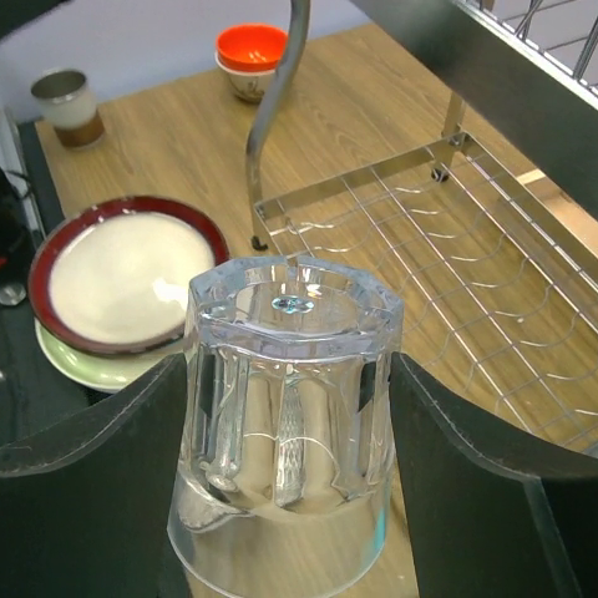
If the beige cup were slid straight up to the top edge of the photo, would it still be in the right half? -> No
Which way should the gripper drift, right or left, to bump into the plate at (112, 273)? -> Left
